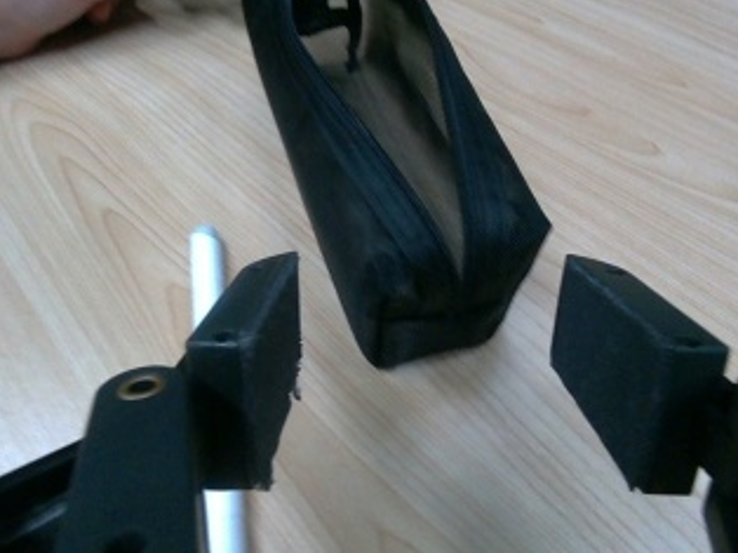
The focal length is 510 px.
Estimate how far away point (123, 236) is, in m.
0.230
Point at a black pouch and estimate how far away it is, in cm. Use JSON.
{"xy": [431, 227], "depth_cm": 14.4}
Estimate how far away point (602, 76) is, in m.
0.297
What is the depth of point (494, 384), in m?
0.187
